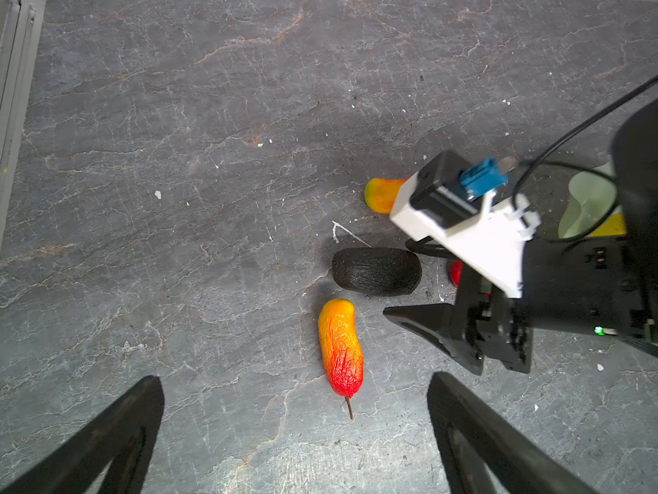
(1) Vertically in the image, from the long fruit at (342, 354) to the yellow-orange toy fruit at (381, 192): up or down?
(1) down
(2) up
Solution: (2)
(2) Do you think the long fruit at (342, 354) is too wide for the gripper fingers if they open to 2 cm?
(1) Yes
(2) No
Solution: (1)
